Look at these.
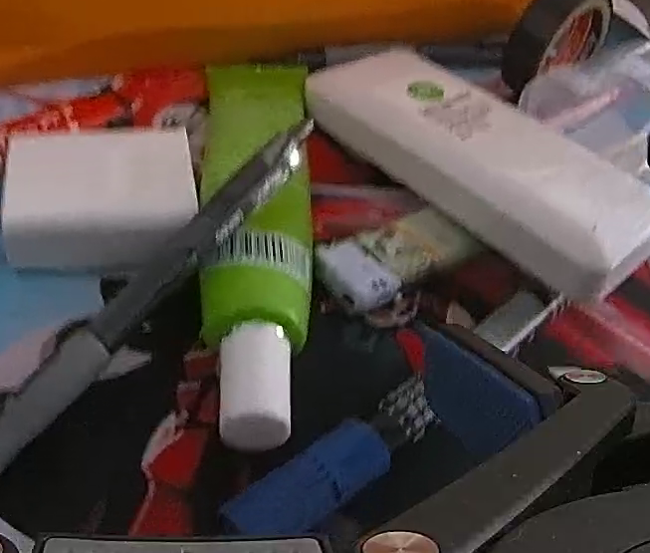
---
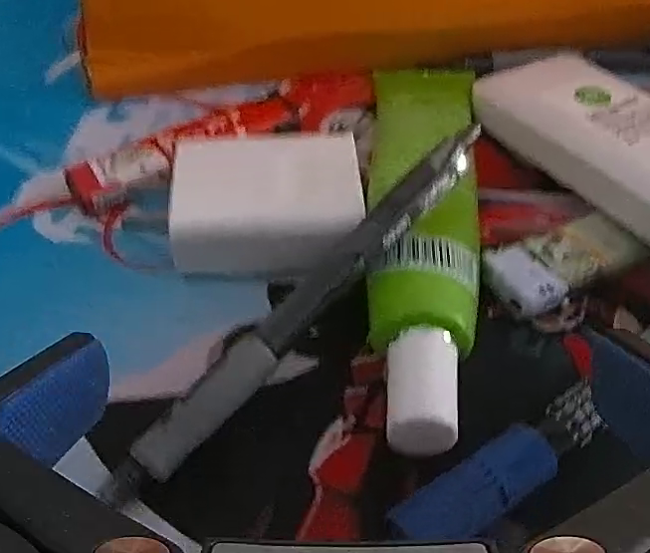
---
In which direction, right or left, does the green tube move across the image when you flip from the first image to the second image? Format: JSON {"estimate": "right"}
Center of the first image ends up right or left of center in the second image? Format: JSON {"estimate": "right"}
